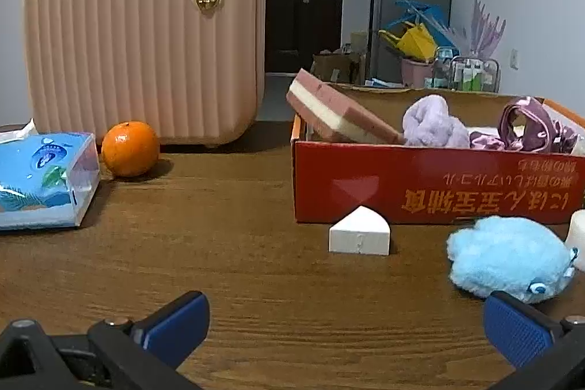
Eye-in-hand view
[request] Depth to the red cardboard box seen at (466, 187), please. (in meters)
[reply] 0.344 m
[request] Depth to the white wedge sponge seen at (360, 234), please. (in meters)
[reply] 0.311 m
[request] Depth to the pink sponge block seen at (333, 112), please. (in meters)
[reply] 0.326 m
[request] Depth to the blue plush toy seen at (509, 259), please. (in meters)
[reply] 0.259 m
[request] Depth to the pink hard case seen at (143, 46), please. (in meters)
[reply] 0.422 m
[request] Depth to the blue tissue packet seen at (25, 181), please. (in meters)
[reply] 0.290 m
